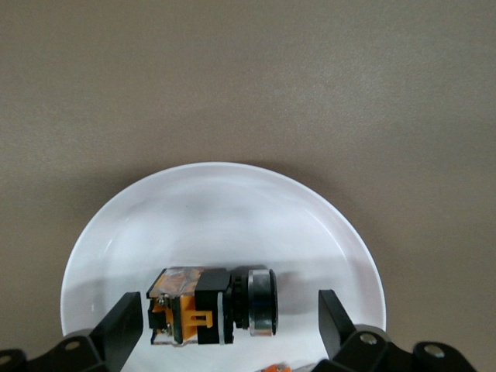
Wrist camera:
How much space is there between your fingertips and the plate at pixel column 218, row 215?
4.6 centimeters away.
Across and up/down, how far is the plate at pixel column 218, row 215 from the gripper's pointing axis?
Move the gripper 0.7 centimeters left and 4.2 centimeters up.
